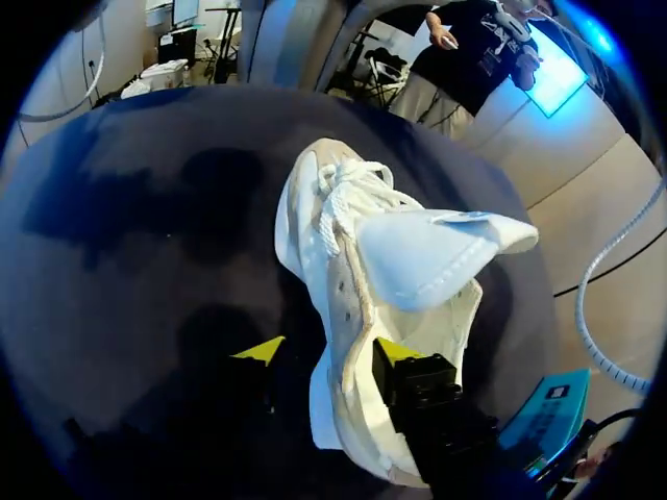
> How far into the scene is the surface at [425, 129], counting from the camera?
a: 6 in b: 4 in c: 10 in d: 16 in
d
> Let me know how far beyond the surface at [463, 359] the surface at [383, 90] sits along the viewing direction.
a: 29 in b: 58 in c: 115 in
b
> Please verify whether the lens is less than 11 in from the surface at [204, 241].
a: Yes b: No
a
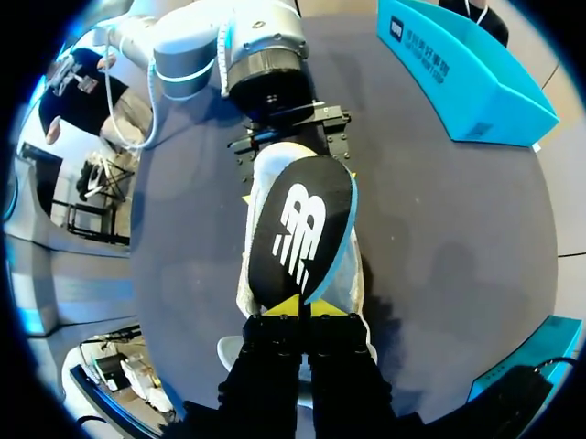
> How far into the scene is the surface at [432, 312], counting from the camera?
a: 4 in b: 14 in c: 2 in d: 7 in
d
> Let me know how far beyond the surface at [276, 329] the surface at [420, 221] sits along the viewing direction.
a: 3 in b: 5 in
b
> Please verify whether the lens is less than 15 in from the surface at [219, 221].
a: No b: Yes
b
